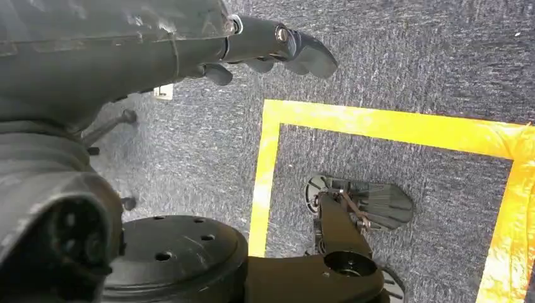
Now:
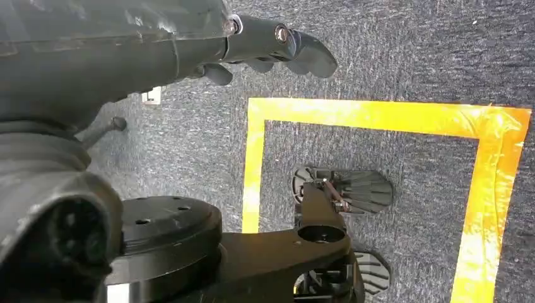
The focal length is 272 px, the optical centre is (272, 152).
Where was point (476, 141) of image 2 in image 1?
[510, 161]
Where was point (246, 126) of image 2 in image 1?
[260, 128]
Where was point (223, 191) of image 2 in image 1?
[232, 193]
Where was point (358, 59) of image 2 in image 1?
[384, 66]
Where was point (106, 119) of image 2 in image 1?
[116, 111]
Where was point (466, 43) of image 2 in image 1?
[506, 56]
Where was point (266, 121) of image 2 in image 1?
[281, 124]
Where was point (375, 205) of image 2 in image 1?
[393, 221]
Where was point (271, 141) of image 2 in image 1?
[285, 146]
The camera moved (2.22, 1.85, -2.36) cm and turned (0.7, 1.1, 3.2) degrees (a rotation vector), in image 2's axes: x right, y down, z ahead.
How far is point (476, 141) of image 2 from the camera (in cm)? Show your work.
Match in image 1: (510, 161)
Lens distortion: small
Without the rotation = (510, 161) rotated by (-0.7, -1.1, -3.2) degrees = (501, 151)
Disparity in x = 501 - 476 = 25 px
Pixels from centre = 501 - 272 = 229 px
Depth = (focal length * move right - pixels from centre * move ahead) / disparity = (272 * 2.22 - 229 * (-2.36)) / 25 = (603.84 - (-540.44)) / 25 = 1144.28 / 25 = 45.8 cm
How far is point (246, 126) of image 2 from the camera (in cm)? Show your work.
Match in image 1: (260, 128)
Lens distortion: small
Without the rotation = (260, 128) rotated by (-0.7, -1.1, -3.2) degrees = (254, 132)
Disparity in x = 254 - 246 = 8 px, too small to triangulate
Depth ~ 74.3 cm
